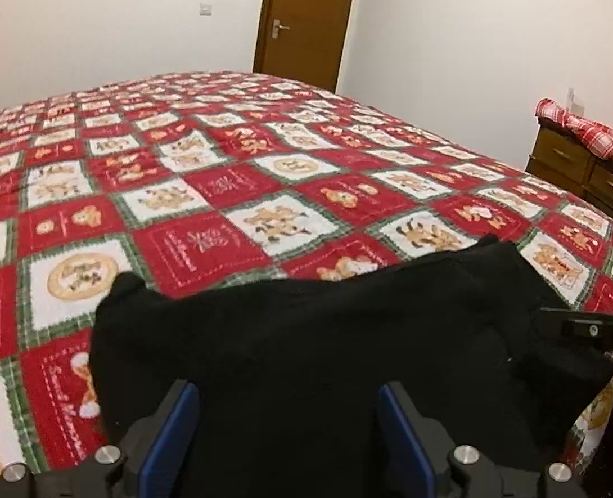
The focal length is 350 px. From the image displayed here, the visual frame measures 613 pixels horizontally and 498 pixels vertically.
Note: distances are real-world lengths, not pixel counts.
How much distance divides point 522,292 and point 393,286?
11.3 centimetres

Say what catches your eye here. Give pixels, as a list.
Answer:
- wooden dresser (577,167)

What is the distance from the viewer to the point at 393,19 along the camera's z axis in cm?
233.1

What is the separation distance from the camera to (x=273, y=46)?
2377mm

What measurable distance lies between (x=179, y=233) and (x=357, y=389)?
0.637 feet

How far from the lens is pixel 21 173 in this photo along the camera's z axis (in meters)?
0.33

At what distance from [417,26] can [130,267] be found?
111.47 inches

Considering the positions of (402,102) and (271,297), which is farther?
(402,102)

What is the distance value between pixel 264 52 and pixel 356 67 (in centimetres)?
87.9

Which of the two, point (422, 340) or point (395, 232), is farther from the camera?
point (395, 232)

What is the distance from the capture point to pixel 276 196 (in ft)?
1.12

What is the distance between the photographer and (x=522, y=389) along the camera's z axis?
14.4 centimetres

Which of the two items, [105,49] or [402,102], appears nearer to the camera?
[105,49]

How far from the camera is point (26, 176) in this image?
0.32m

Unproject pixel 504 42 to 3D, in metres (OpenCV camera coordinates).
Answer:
(1.299, -1.409, 1.696)

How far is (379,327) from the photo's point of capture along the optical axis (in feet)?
0.48

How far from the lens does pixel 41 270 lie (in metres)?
0.19

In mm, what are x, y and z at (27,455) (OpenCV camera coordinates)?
(-124, 87, 94)
